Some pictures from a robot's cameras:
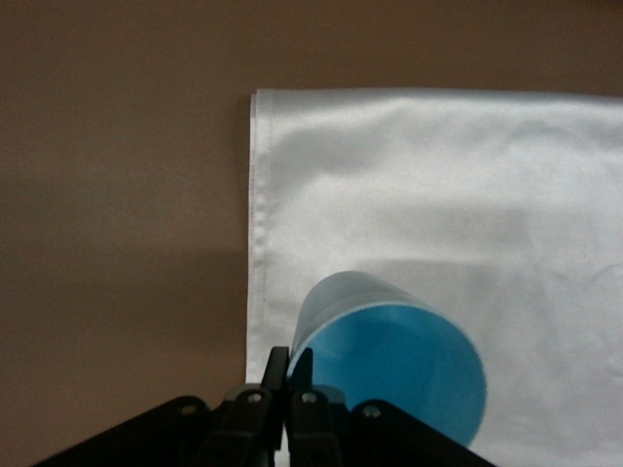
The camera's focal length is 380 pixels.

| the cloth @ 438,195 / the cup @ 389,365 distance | 14 centimetres |
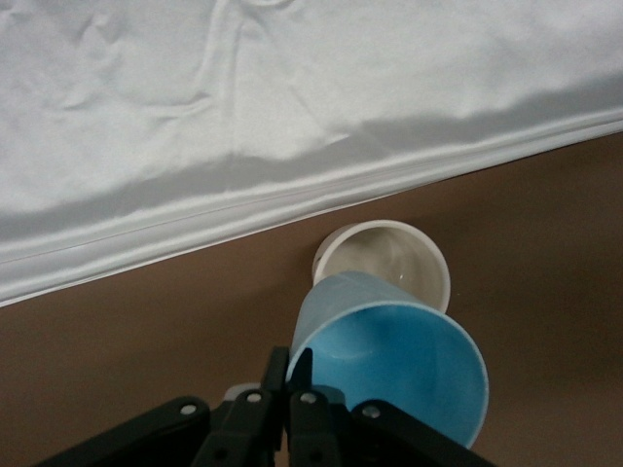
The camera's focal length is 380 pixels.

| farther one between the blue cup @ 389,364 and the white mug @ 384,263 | the white mug |
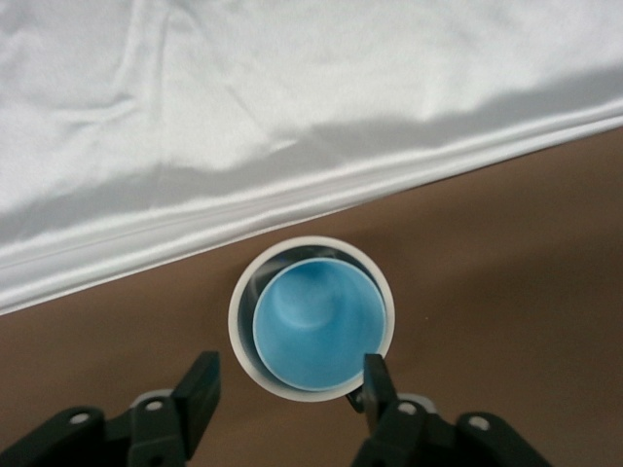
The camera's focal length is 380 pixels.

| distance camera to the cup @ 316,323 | 27 centimetres |
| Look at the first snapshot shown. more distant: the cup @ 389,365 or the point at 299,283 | the point at 299,283 |
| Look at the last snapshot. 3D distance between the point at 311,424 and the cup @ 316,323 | 9 centimetres |
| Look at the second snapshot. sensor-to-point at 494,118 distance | 33 centimetres |
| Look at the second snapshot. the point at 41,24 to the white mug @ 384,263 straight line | 35 centimetres |
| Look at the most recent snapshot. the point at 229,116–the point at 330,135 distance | 8 centimetres |
